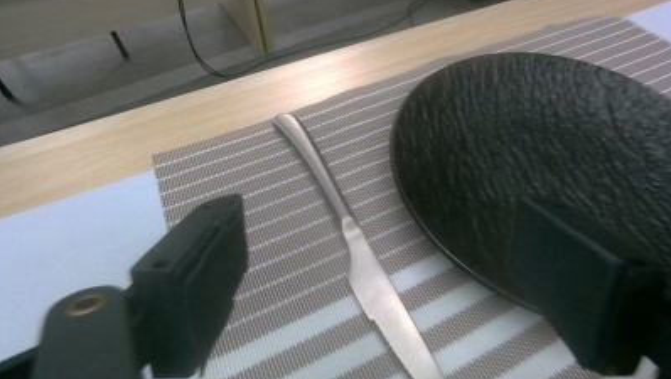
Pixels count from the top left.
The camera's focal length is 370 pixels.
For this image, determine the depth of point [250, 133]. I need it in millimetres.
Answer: Point [250, 133] sits about 268 millimetres away.
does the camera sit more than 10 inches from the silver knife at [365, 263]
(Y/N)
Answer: N
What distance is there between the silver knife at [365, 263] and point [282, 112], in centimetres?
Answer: About 14.2 centimetres apart.
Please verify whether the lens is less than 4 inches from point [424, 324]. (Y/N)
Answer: N
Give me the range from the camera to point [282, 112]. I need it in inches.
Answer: About 11.2 inches.
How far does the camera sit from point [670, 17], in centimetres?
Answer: Looks like 34.3 centimetres.
